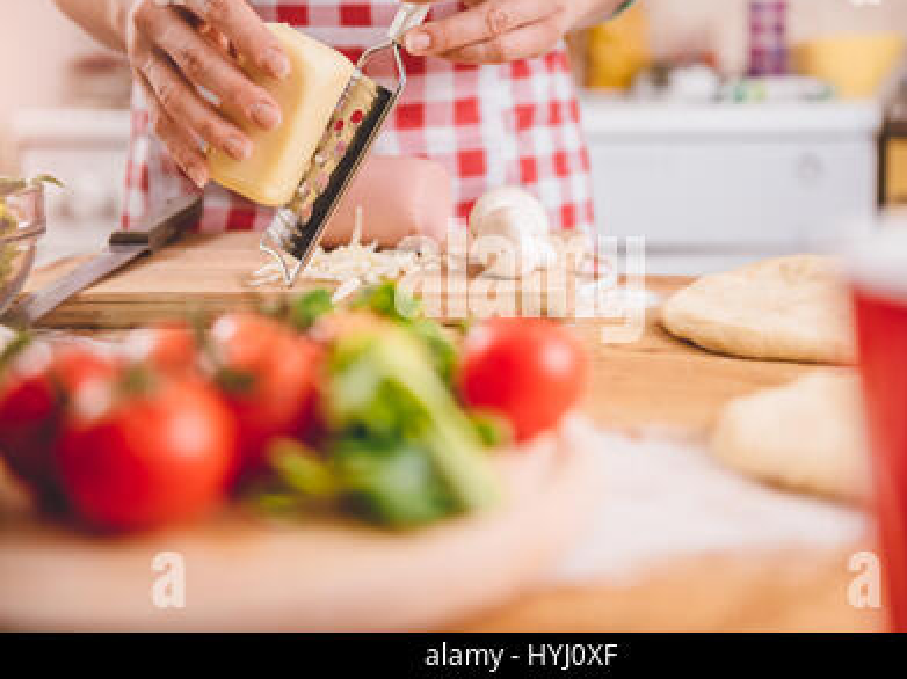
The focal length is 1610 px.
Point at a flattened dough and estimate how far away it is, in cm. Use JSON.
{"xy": [768, 311], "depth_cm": 80.8}
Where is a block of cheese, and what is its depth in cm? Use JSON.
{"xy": [295, 126], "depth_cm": 85.0}
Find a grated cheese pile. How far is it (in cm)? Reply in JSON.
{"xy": [358, 265], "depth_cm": 95.6}
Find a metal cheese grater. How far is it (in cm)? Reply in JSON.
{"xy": [342, 149], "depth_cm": 86.8}
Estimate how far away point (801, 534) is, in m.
0.588
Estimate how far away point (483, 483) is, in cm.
55.5
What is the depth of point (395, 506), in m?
0.548
